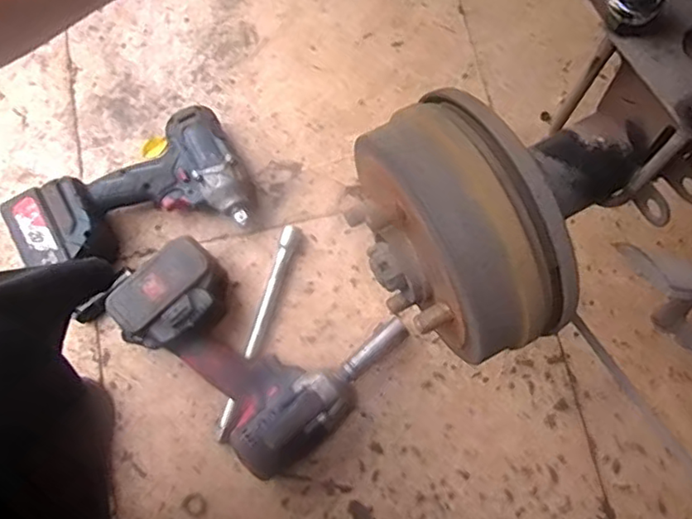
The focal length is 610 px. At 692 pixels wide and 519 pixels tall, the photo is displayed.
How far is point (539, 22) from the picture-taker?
0.746 meters

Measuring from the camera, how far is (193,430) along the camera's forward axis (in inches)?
25.74

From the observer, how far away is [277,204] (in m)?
0.720

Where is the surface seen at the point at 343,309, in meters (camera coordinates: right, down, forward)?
(-0.002, 0.056, 0.674)

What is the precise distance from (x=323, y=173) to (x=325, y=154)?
24 millimetres

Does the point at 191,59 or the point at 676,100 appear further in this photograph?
the point at 191,59

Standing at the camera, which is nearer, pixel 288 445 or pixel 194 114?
pixel 288 445

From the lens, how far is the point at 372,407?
65.0 centimetres

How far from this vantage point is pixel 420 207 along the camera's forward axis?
332 mm

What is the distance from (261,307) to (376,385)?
0.153 metres

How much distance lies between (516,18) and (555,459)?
0.525 metres

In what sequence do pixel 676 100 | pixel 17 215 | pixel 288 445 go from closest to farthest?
pixel 676 100
pixel 288 445
pixel 17 215

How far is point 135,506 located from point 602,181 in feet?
1.807

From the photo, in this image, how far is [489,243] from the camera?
1.057ft

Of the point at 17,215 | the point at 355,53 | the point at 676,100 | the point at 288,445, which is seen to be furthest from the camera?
the point at 355,53

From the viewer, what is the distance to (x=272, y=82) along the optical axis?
761 millimetres

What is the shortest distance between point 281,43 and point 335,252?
11.10 inches

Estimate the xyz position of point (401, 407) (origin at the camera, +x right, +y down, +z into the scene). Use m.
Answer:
(0.059, 0.158, 0.648)

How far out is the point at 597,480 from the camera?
616 millimetres

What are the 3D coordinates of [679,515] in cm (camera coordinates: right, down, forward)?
(33.9, 25.9, 60.1)

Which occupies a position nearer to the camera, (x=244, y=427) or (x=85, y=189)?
(x=244, y=427)

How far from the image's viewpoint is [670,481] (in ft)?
2.001

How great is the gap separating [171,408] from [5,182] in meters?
0.342
